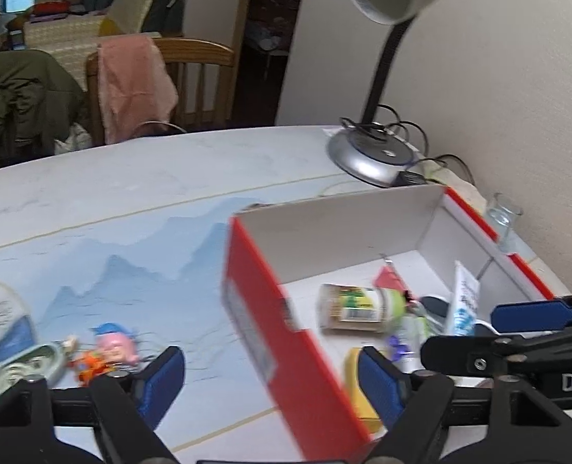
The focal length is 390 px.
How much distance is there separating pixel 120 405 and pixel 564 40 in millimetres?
776

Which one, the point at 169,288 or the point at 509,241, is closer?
the point at 169,288

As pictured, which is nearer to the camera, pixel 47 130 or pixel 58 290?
pixel 58 290

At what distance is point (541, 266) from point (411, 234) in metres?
0.292

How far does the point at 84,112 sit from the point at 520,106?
112.7 centimetres

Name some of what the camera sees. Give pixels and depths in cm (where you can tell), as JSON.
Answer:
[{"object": "desk lamp", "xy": [385, 72], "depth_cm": 60.8}, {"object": "green-capped bottle", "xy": [359, 307], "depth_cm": 35.5}, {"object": "tape dispenser", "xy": [25, 369], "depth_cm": 26.1}, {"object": "glass", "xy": [503, 222]}, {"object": "small doll", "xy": [110, 351], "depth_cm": 27.9}]

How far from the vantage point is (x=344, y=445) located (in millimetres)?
214

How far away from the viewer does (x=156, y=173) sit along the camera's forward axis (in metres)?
0.525

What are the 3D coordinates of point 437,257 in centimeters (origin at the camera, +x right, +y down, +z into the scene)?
(19.6, 3.0, 47.5)

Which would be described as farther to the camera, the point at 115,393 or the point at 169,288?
the point at 169,288

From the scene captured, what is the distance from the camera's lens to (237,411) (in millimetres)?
296

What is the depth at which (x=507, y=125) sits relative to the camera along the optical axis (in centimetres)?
64.5

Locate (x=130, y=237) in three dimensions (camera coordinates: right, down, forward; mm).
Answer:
(-179, 4, 423)

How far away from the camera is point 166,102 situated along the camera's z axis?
3.580 ft

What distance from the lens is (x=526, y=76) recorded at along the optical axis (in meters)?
0.579

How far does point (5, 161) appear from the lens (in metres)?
1.019

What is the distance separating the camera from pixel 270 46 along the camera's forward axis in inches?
123.30

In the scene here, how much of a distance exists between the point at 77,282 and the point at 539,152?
755 millimetres
